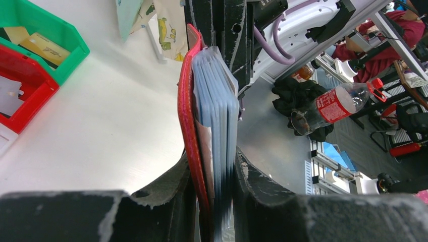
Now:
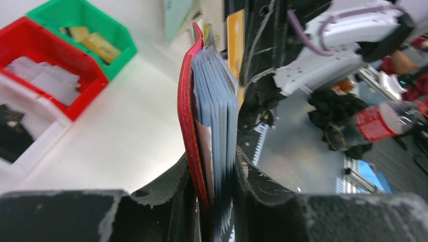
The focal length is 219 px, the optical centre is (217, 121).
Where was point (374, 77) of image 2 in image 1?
[330, 64]
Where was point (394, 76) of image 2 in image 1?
[347, 61]
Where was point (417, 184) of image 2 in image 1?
[374, 158]
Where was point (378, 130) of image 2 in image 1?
[336, 112]
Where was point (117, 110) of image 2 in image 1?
[72, 116]
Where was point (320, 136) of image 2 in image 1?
[286, 123]
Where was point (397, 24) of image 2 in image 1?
[341, 10]
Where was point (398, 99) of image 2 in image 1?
[352, 81]
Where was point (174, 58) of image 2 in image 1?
[132, 56]
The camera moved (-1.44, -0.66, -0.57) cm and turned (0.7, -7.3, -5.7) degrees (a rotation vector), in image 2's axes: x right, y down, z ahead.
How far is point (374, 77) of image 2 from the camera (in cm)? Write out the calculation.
Match in image 1: (330, 64)
Lens distortion: small
Corrected for the turn = (330, 64) rotated by (-0.7, 7.3, 5.7) degrees = (373, 76)
Shift in x = 373 - 374 = -1 px, too small to triangulate
Depth by eye ≈ 131.9 cm
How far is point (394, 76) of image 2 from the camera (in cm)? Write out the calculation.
Match in image 1: (347, 61)
Lens distortion: small
Corrected for the turn = (347, 61) rotated by (-0.7, 7.3, 5.7) degrees = (393, 74)
Shift in y = 74 - 76 = -2 px, too small to triangulate
Depth by eye ≈ 127.0 cm
